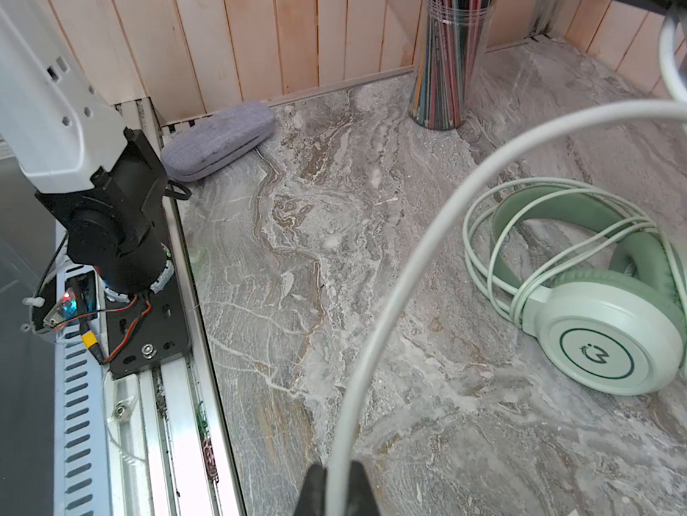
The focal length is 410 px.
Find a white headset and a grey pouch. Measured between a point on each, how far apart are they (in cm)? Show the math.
White headset: at (619, 323), depth: about 29.2 cm
Grey pouch: at (233, 129), depth: about 52.0 cm
Gap in the image plane: about 38.2 cm
Depth gap = 52.0 - 29.2 = 22.8 cm
Straight-line distance = sqrt(gap in the image plane^2 + depth gap^2) = sqrt(38.2^2 + 22.8^2) = 44.5 cm
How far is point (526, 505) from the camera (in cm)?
30.6
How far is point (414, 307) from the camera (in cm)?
40.8
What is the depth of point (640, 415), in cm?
34.5
